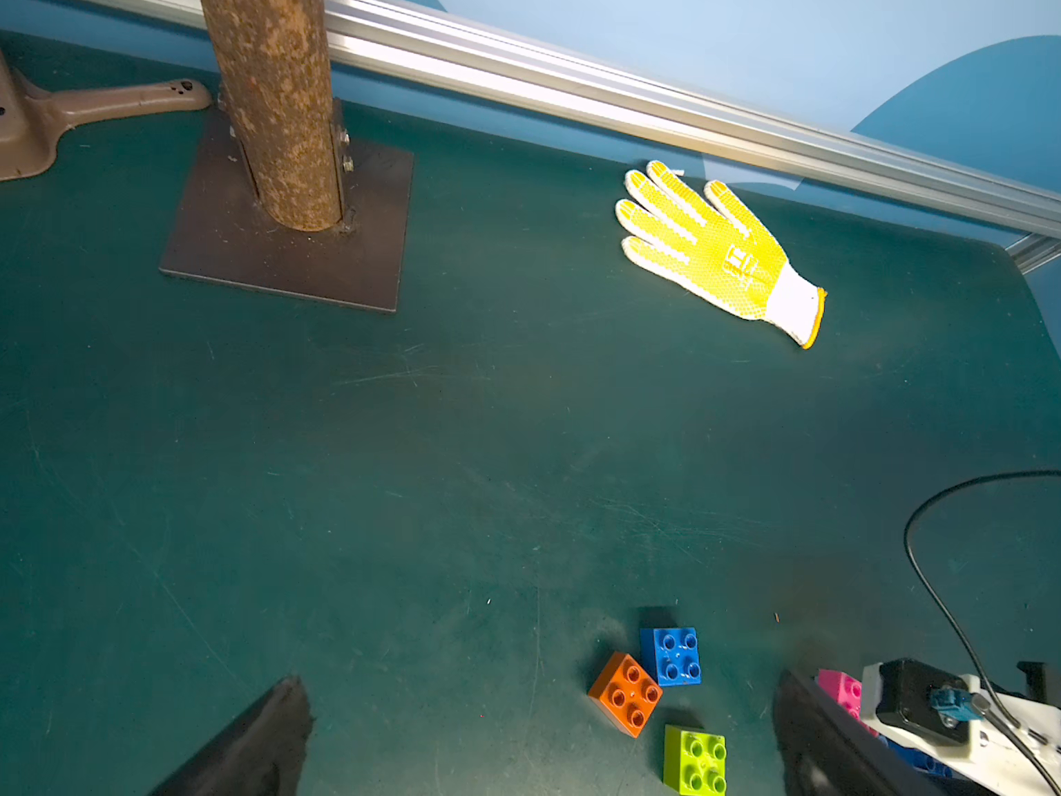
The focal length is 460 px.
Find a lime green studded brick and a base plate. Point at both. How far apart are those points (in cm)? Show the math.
Lime green studded brick: at (695, 751), depth ≈ 28.0 cm
Base plate: at (229, 244), depth ≈ 31.1 cm
Offset in the image plane ≈ 42.3 cm
Depth offset = 31.1 − 28.0 = 3.1 cm
Total distance = √(offset in the image plane² + depth offset²) = √(42.3² + 3.1²) = 42.4 cm
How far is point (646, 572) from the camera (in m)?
0.324
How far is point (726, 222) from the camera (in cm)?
45.2
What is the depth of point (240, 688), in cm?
24.0
